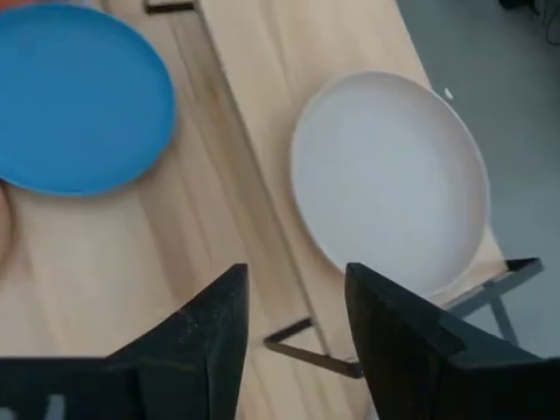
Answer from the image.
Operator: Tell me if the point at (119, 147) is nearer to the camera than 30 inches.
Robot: Yep
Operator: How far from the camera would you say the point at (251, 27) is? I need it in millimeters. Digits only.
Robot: 304
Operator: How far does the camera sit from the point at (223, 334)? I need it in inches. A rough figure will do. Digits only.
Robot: 3
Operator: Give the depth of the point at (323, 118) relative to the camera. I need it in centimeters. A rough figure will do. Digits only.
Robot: 29
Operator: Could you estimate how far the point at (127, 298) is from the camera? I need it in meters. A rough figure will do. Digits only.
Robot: 0.36
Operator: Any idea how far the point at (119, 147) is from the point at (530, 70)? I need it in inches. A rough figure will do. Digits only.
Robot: 95
